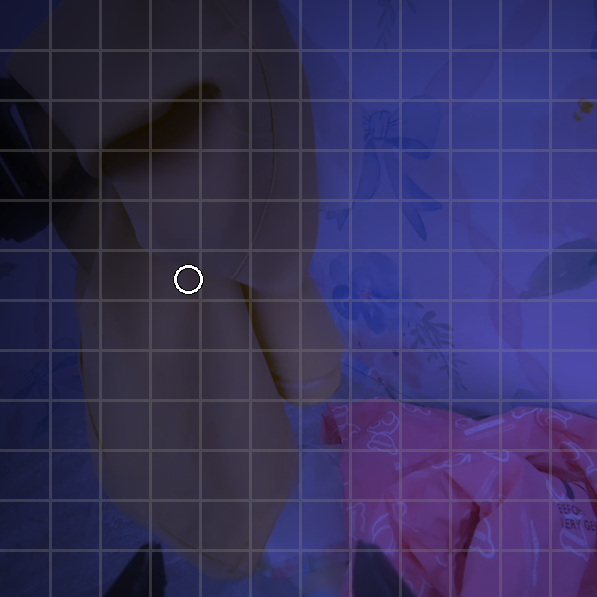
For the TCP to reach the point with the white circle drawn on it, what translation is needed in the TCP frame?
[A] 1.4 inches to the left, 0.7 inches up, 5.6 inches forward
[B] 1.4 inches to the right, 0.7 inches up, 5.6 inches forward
[A] 1.4 inches to the left, 0.7 inches up, 5.6 inches forward
